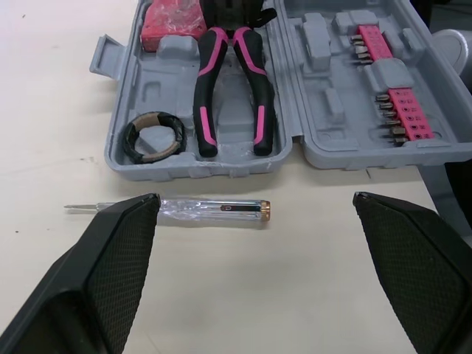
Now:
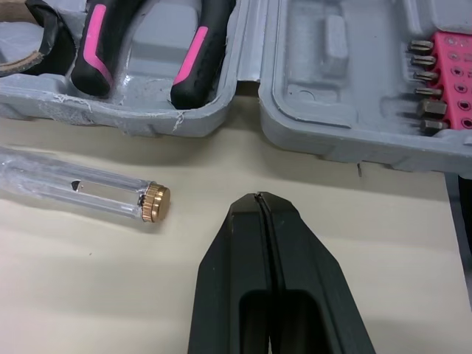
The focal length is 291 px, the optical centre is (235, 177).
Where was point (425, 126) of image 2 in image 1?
[396, 141]
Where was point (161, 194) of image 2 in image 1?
[268, 205]
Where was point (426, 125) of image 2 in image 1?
[396, 141]
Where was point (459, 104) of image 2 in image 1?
[411, 126]
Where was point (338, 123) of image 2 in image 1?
[351, 149]
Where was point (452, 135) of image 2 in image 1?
[411, 144]
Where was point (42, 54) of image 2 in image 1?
[178, 142]
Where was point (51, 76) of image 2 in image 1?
[187, 153]
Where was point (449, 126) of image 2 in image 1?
[408, 139]
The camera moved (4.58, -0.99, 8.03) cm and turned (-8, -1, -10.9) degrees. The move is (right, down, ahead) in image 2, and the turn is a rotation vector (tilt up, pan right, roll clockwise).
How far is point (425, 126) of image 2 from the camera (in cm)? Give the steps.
Match in image 1: (396, 141)
Lens distortion: small
With the camera's turn undone = (396, 141) rotated by (8, 1, 10.9) degrees = (414, 131)
Shift in x = 414 - 425 = -11 px
Pixels from centre = 414 - 235 = 179 px
Depth = (focal length * move right - pixels from centre * move ahead) / shift = (291 * 4.58 - 179 * 8.03) / (-11) = (1332.78 - 1437.37) / (-11) = -104.59 / (-11) = 9.5 cm
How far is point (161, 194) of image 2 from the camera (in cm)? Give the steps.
Match in image 1: (268, 205)
Lens distortion: small
With the camera's turn undone = (268, 205) rotated by (8, 1, 10.9) degrees = (271, 171)
Shift in x = 271 - 161 = 110 px
Pixels from centre = 271 - 235 = 36 px
Depth = (focal length * move right - pixels from centre * move ahead) / shift = (291 * 4.58 - 36 * 8.03) / 110 = (1332.78 - 289.08) / 110 = 1043.7 / 110 = 9.5 cm
